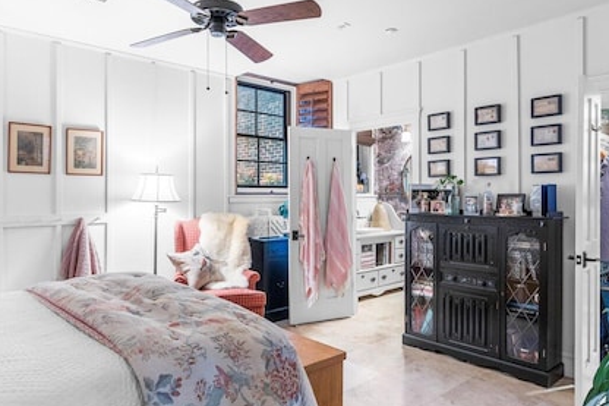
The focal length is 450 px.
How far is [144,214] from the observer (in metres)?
4.26

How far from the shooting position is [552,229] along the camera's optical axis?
3241 mm

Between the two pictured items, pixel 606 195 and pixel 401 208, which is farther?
pixel 401 208

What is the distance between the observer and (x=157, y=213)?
4293 mm

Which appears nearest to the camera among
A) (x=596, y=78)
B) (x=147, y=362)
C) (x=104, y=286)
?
(x=147, y=362)

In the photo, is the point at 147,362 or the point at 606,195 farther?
the point at 606,195

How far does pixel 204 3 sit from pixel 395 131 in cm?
412

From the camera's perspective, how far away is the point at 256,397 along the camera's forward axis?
1.46 m

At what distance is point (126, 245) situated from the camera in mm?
4139

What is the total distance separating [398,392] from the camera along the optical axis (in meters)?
3.04

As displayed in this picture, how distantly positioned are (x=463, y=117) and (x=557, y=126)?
76 centimetres

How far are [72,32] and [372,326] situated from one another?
3.75 m

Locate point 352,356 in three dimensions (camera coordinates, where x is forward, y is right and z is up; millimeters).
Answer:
(3685, 381, -1251)

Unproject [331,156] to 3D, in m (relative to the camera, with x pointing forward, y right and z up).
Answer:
(4.77, 0.28, 0.49)

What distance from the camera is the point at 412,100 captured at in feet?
14.5

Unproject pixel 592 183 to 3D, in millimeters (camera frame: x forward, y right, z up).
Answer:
(3077, 1885, 123)

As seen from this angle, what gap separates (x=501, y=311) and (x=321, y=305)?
178cm

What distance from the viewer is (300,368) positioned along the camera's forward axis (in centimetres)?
166

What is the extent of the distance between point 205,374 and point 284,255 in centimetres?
333

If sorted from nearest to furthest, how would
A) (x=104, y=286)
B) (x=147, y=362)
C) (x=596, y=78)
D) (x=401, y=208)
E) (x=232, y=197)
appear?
(x=147, y=362) → (x=104, y=286) → (x=596, y=78) → (x=232, y=197) → (x=401, y=208)

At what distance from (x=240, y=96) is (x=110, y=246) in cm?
219

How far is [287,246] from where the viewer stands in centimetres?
470

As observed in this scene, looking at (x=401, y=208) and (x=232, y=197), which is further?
(x=401, y=208)
